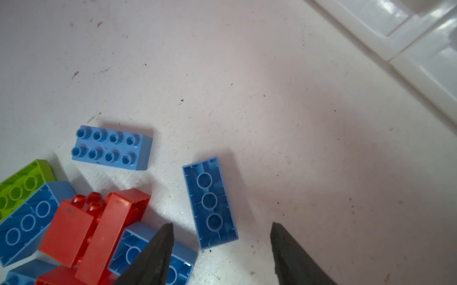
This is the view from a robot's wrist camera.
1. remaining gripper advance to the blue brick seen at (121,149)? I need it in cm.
6.8 centimetres
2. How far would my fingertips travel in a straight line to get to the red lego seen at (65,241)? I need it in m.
0.127 metres
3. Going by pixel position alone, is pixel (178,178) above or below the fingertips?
above
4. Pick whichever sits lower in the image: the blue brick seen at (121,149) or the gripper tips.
the gripper tips
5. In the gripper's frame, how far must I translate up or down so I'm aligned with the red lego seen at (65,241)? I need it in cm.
3.6 centimetres down
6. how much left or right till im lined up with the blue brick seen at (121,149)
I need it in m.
0.089 metres to the left
